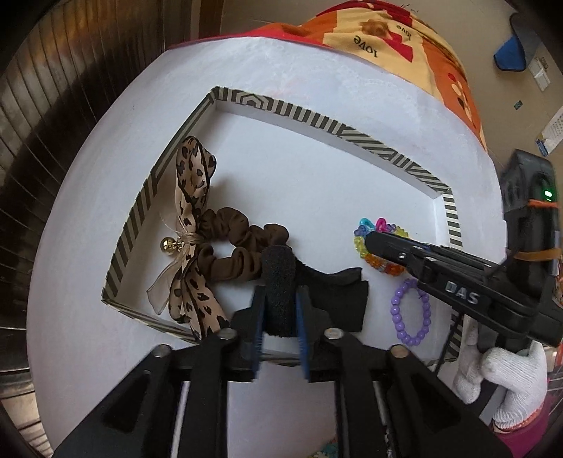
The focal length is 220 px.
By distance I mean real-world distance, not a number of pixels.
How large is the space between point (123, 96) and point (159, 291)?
0.266 metres

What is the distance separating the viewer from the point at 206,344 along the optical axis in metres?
0.069

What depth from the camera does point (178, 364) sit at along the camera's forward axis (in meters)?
0.062

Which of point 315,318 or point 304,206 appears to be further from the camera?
point 304,206

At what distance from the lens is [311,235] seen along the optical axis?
0.190m

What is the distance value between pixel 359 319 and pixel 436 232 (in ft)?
0.599

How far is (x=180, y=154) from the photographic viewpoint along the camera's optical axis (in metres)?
0.124

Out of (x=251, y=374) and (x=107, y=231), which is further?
(x=107, y=231)

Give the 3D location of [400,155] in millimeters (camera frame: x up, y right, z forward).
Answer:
(96, 141, 216)

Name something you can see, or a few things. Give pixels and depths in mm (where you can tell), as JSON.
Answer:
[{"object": "striped tray", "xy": [317, 120], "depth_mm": 206}, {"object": "purple bracelet", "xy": [410, 310]}, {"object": "scrunchie", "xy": [225, 254]}]

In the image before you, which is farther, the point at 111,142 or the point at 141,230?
the point at 111,142

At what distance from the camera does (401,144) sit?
0.845 ft

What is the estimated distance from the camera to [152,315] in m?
0.132

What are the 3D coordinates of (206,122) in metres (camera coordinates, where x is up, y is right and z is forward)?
(0.119, -0.079, 0.194)

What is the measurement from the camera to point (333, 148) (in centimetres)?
23.2

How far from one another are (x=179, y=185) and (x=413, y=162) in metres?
0.251

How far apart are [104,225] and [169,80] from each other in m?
0.209

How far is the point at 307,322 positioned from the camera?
0.085 m
